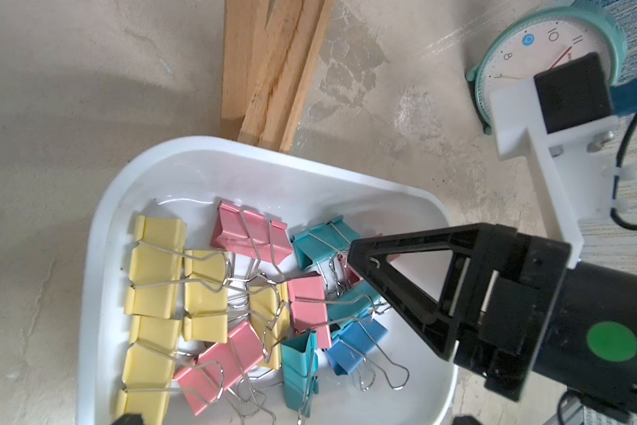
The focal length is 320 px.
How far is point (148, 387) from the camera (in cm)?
16.6
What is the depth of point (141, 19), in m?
0.182
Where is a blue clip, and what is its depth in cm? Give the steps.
Pixel: (326, 240)
Endpoints: (295, 255), (353, 230)
Size in the image = sqrt((353 - 295)^2 + (255 - 230)^2) = 63 px
Physical size ≈ 4.8 cm
Distance = focal length * physical size / size in the image = 320 * 4.8 / 63 = 24.4 cm
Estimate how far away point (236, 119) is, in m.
0.174
